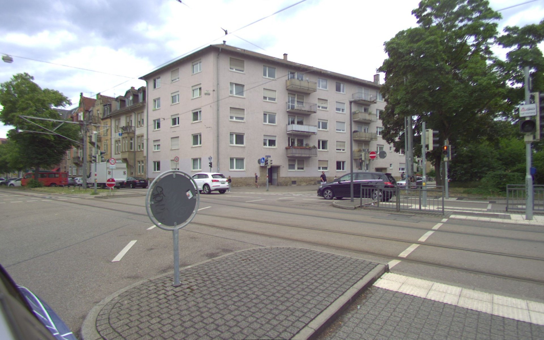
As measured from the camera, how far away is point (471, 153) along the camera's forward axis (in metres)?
27.5

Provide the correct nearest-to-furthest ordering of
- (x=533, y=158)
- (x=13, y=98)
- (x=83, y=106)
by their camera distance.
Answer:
(x=533, y=158) → (x=13, y=98) → (x=83, y=106)

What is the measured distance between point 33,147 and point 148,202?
25.7 meters

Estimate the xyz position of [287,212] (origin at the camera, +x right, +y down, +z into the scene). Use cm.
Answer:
(76, 165, 1098)

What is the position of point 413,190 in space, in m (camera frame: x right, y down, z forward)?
(5.14, 0.75, 9.96)

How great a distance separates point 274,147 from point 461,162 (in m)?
21.3

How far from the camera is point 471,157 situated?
28172mm

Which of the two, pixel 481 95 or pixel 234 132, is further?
pixel 234 132

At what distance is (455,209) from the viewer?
10.8 metres

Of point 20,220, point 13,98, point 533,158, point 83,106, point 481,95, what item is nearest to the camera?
point 20,220

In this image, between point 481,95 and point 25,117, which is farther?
point 25,117

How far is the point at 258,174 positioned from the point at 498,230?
28.7 meters

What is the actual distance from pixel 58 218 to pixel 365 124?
4299 centimetres

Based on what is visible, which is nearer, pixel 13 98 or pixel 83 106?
pixel 13 98

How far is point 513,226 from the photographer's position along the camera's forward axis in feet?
24.8

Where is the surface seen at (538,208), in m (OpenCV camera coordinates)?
(11.19, 1.61, 11.69)

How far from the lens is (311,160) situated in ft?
129

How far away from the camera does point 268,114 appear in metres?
36.1

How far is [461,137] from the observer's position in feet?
80.6

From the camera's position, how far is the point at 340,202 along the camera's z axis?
13.2 m

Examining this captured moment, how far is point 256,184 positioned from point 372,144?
23.3 meters

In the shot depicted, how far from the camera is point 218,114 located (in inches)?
1276

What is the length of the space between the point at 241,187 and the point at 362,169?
70.2 ft
